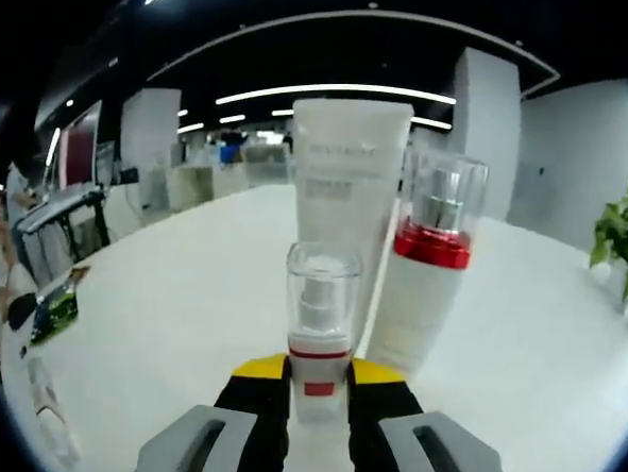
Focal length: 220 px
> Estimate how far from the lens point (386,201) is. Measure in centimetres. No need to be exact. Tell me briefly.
In this image, the depth of point (386,201) is roughly 10 centimetres.
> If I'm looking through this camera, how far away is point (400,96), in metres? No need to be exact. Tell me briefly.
Point (400,96) has a depth from the camera of 3.61 metres.
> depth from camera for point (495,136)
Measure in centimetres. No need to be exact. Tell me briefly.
Point (495,136) lies at roughly 171 centimetres from the camera.
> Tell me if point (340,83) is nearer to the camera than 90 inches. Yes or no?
no
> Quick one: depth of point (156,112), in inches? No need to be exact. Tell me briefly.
Point (156,112) lies at roughly 118 inches from the camera.
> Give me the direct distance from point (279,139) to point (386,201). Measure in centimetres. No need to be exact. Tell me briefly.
Point (279,139) and point (386,201) are 509 centimetres apart.
